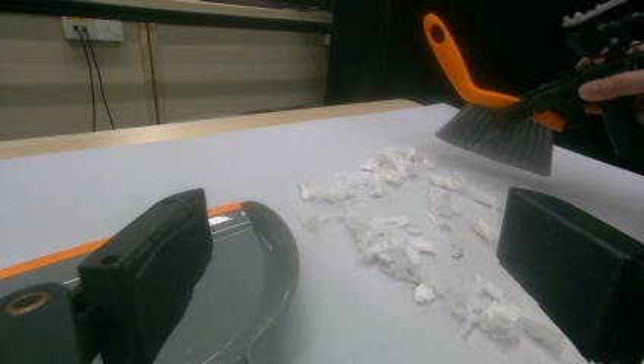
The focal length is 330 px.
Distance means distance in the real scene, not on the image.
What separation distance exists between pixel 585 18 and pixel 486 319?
0.31 meters

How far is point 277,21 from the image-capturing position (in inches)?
46.44

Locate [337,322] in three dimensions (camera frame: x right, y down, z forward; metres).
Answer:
(0.010, 0.088, 0.207)

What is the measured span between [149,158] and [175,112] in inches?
48.80

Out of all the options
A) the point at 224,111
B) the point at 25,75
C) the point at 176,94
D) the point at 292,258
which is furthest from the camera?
the point at 224,111

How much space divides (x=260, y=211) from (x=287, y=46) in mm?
1564

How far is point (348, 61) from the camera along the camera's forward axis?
157.4 centimetres

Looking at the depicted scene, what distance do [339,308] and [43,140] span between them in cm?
40.9

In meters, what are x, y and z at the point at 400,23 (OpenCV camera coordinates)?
(0.327, -0.668, 1.378)

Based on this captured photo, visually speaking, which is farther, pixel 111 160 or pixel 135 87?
pixel 135 87

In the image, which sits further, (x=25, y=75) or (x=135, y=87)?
(x=135, y=87)

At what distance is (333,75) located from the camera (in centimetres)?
163.7

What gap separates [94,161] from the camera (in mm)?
328

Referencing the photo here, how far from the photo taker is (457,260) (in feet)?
0.90

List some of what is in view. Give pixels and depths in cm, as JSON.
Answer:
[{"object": "pan", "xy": [234, 279], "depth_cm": 22.3}]

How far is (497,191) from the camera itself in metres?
0.39

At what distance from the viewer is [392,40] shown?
1.43 metres

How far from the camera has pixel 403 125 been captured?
560 mm
